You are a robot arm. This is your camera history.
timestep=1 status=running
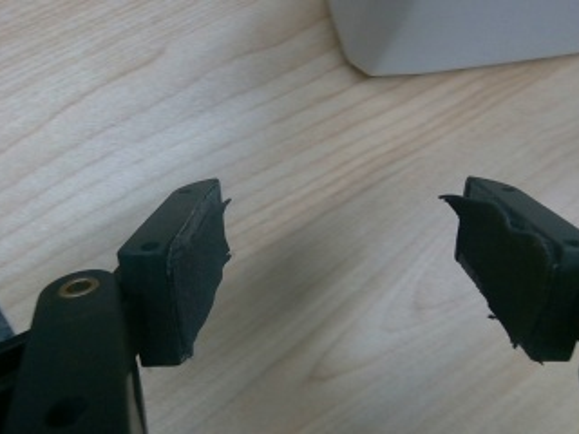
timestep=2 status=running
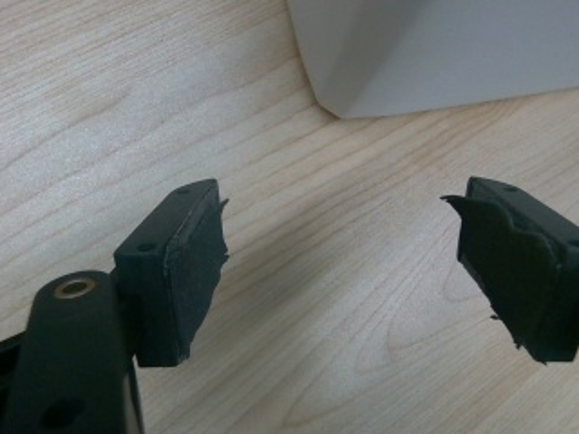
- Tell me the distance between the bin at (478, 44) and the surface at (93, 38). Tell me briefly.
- About 5.1 in.
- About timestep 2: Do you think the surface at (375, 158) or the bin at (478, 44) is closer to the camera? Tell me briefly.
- The bin at (478, 44), I think.
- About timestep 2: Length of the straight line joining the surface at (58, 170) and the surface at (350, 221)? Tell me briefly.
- Estimated: 4.0 in.
